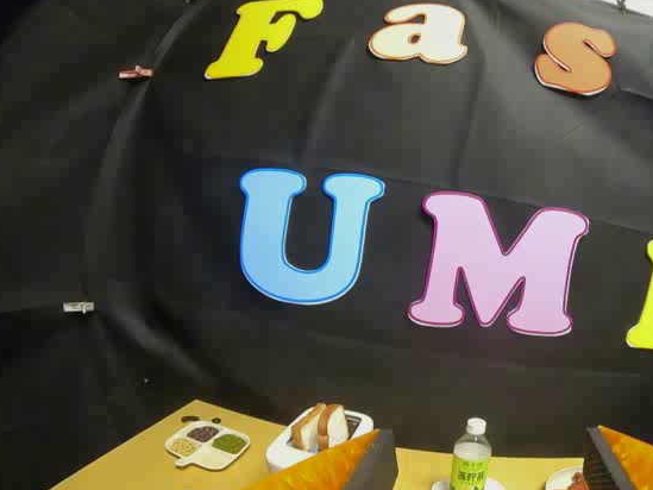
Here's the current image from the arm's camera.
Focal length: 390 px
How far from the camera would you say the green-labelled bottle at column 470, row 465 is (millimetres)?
477 millimetres, roughly.
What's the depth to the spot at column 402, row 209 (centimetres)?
Around 82 centimetres.
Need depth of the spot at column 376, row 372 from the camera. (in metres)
That's 0.84 metres.
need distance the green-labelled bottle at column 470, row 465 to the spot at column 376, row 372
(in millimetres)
About 377 millimetres apart.
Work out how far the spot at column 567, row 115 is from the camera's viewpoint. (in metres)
I'd say 0.72 metres.
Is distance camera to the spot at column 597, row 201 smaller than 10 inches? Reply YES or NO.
NO.
